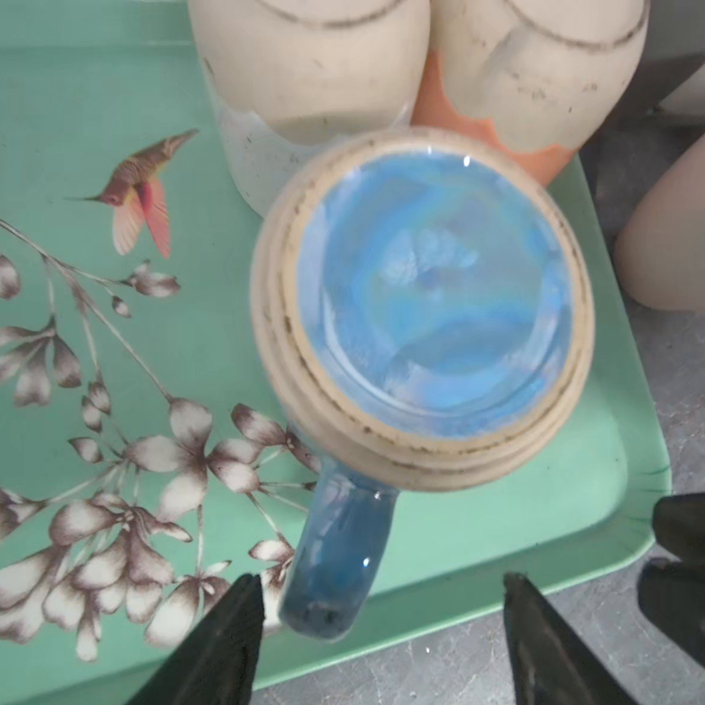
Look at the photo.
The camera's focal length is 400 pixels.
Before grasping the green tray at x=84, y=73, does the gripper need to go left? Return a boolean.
True

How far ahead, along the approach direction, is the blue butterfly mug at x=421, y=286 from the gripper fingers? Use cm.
2.5

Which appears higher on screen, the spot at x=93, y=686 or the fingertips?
The fingertips

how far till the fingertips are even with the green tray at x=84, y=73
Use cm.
18.4

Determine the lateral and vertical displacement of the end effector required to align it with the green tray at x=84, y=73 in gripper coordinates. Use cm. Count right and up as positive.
(-15.4, +12.0)

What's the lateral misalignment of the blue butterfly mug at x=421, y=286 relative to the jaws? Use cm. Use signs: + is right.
+0.8

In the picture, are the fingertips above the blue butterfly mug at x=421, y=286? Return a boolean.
False

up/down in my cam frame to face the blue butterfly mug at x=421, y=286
up

